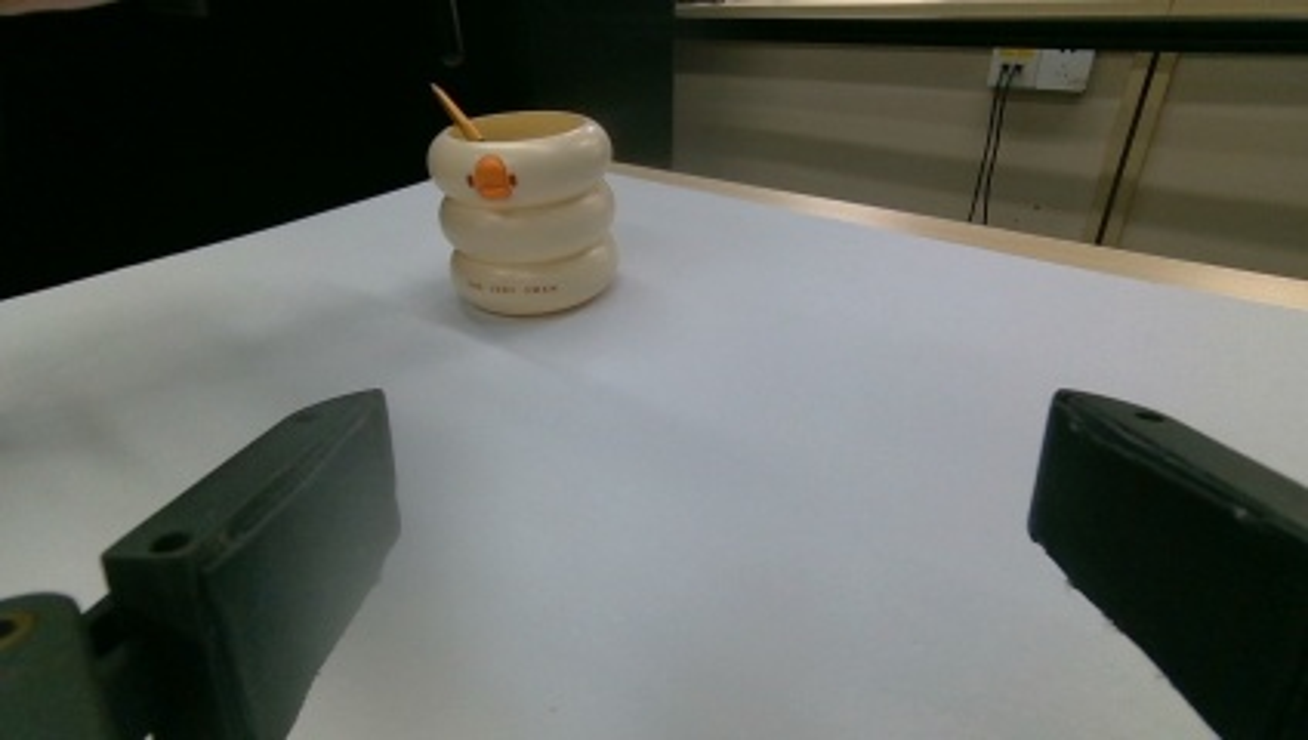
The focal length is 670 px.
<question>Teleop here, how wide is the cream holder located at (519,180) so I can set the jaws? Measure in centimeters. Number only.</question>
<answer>9.5</answer>
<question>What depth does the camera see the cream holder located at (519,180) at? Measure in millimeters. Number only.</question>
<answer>342</answer>
